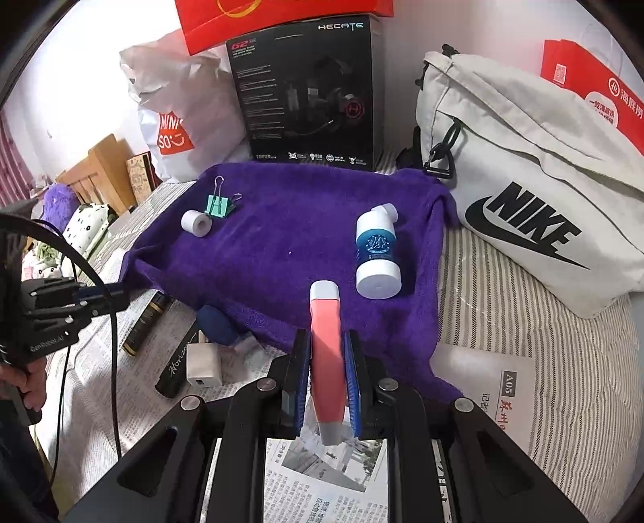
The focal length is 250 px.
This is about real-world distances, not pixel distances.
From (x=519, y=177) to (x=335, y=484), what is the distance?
0.921ft

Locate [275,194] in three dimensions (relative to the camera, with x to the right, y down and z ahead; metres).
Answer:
(-0.070, -0.107, 0.313)

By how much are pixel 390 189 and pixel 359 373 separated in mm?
233

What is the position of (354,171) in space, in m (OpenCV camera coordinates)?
(0.031, -0.122, 0.274)

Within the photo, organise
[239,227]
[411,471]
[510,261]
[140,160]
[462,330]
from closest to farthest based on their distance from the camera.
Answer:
[411,471] < [462,330] < [510,261] < [239,227] < [140,160]

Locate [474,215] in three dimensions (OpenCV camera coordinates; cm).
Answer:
(15.1, -6.2, 21.9)

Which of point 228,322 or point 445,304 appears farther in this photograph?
point 445,304

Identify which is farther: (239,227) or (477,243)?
(239,227)

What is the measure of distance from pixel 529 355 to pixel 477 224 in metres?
0.142

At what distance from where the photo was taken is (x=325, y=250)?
244 millimetres

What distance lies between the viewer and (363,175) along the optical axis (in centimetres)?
27.1

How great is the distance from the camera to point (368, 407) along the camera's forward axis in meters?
0.068

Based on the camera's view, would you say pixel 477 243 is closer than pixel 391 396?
No

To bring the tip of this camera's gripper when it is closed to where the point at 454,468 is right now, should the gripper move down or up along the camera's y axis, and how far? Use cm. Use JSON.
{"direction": "down", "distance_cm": 1.7}

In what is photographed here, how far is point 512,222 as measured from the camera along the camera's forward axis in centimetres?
18.4

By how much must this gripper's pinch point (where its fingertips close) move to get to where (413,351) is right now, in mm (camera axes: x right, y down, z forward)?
(50, 10, 10)

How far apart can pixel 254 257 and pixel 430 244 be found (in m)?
0.171

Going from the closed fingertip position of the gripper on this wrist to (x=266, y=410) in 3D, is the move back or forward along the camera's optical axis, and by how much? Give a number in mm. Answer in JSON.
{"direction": "back", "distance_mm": 62}

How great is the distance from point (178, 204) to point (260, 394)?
12.50 inches

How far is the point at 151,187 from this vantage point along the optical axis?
0.622 meters

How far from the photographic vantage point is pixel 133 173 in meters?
0.601

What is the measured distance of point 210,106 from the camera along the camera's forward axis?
10.98 inches

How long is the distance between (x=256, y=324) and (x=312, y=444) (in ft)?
0.309

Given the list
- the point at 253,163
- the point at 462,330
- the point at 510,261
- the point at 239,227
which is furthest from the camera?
the point at 253,163

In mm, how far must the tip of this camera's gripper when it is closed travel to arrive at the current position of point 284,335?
42

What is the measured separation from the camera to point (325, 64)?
22.6cm

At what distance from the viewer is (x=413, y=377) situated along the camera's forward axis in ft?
0.425
